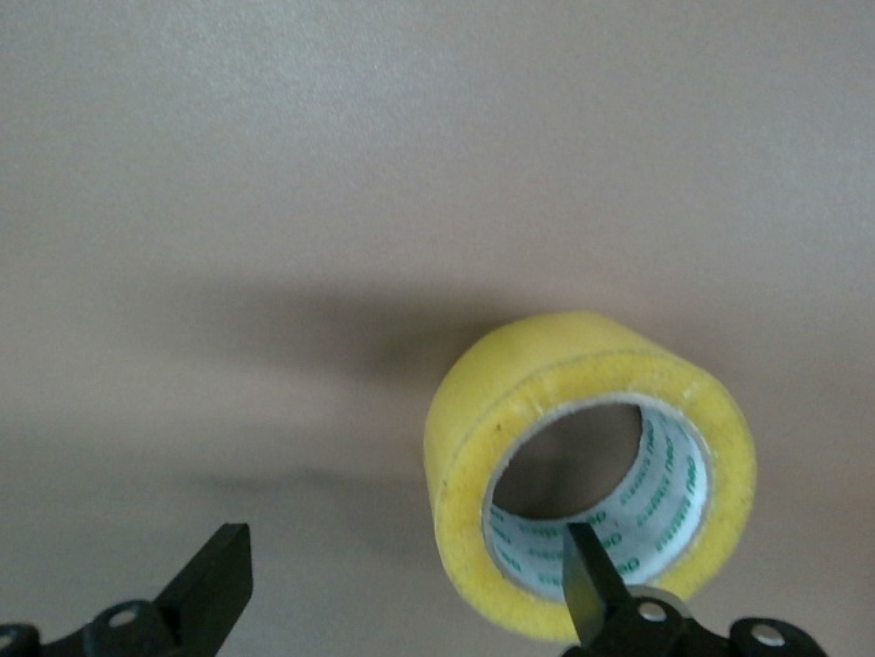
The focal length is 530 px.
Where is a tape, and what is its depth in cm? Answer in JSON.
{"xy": [670, 526], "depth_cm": 18.7}
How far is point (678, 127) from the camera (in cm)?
18.7
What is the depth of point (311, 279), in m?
0.185
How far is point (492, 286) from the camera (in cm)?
19.4
